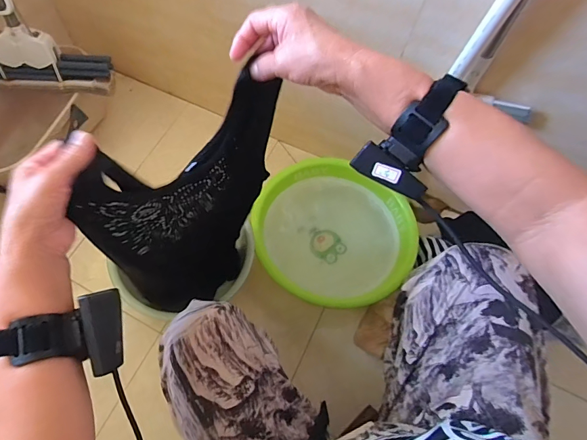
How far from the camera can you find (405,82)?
334mm

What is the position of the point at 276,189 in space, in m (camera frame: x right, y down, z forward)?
(-0.043, -0.068, 0.842)

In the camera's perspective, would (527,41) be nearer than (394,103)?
No

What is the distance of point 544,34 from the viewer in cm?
61.3

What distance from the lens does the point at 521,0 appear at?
0.533 meters

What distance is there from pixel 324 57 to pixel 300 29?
0.037 meters

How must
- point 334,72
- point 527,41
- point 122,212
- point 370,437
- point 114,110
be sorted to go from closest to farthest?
1. point 334,72
2. point 122,212
3. point 370,437
4. point 527,41
5. point 114,110

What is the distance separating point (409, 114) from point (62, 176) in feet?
1.002

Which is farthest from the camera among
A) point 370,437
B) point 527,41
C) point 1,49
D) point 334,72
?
point 1,49

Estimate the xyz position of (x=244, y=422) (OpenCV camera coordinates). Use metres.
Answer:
(-0.056, 0.217, 0.407)

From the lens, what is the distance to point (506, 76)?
2.255 ft

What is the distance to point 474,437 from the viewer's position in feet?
1.137

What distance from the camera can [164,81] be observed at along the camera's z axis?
102.7 cm

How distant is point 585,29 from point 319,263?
589 mm

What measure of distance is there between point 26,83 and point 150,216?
2.212ft

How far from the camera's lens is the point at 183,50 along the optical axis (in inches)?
35.20

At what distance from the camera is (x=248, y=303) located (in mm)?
873

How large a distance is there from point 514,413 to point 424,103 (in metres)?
0.377

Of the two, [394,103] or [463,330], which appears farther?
[463,330]

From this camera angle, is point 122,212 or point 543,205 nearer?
point 543,205

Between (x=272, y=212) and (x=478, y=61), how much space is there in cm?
45.3

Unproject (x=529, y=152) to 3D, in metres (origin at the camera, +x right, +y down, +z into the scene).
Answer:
(0.178, -0.052, 0.318)

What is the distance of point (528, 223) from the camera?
322mm
